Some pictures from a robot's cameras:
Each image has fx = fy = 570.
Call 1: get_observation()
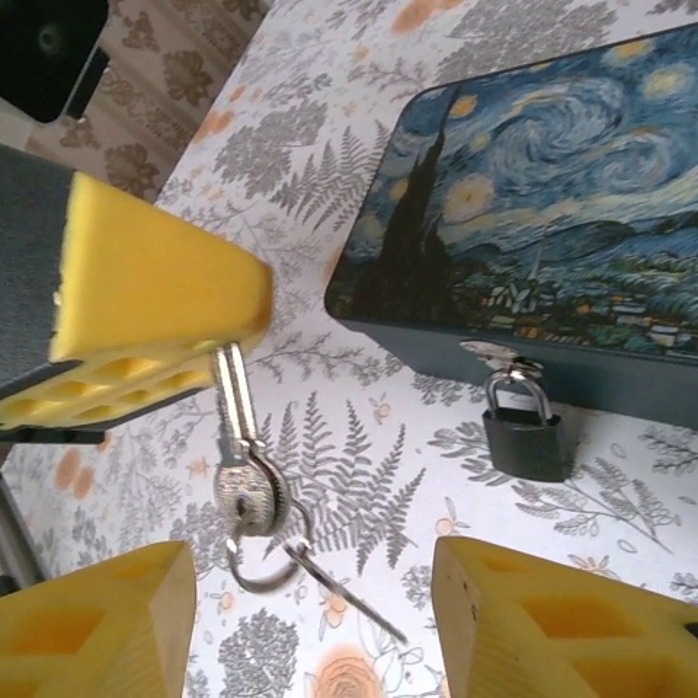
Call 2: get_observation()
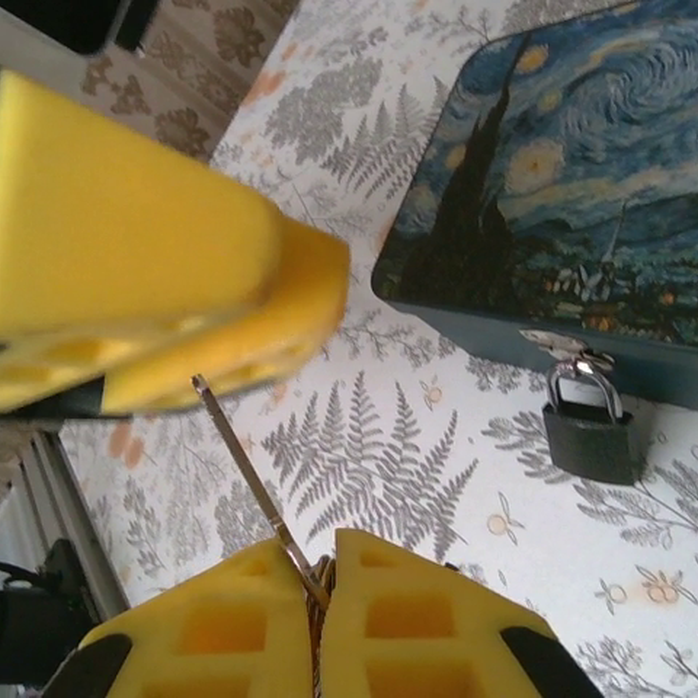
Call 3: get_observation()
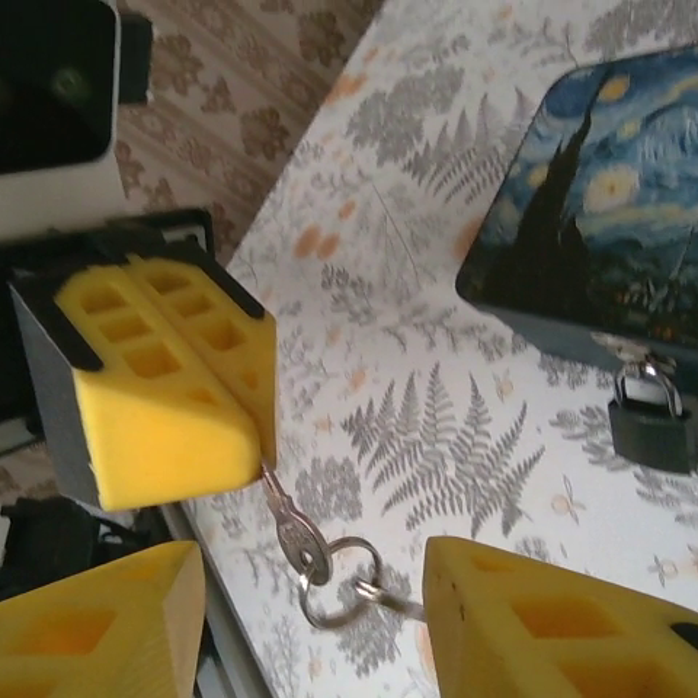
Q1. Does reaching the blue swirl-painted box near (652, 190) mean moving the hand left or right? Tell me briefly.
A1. The answer is right.

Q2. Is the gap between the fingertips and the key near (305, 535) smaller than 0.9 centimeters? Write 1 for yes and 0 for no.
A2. 0

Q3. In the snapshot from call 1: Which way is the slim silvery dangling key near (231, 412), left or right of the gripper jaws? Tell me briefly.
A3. That's left.

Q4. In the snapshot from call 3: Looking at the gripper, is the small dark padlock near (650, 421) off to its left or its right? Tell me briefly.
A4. Going by the photo, right.

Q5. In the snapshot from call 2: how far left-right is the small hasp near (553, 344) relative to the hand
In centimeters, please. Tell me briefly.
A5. 8.3 centimeters to the right, roughly.

